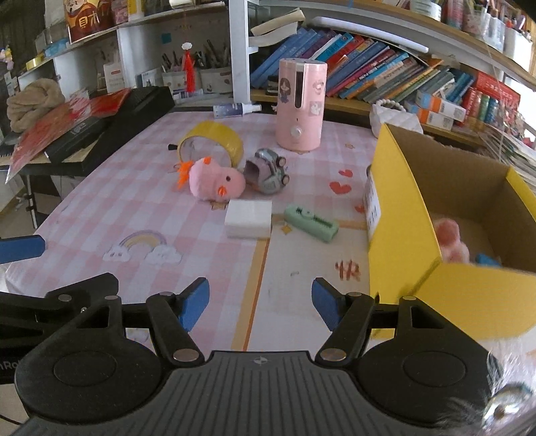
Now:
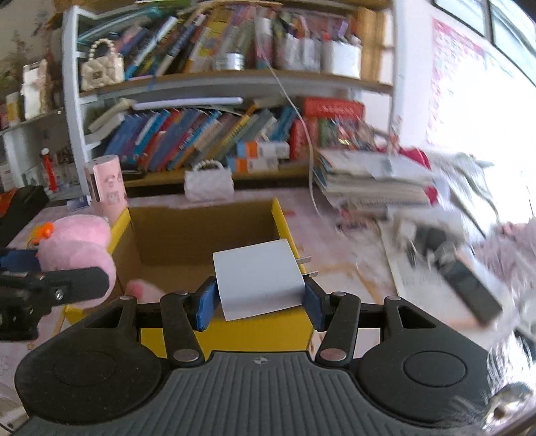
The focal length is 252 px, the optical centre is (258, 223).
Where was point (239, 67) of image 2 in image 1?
[438, 19]
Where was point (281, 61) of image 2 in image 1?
[474, 29]
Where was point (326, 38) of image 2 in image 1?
[508, 25]
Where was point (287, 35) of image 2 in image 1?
[483, 8]
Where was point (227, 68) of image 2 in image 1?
[429, 15]
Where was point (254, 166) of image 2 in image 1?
[432, 120]
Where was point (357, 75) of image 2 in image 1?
[527, 69]
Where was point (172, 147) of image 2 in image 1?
[350, 75]
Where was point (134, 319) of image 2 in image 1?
on the gripper
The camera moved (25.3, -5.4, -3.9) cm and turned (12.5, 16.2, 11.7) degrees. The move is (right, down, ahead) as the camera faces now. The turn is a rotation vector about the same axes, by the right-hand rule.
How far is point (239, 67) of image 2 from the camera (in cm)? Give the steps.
Match in image 1: (438, 19)
Lens distortion: too large to triangulate
Depth by eye ~ 54.2 cm
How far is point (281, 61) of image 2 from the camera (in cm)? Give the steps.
Match in image 1: (474, 29)
Lens distortion: too large to triangulate
Depth by eye ~ 54.8 cm
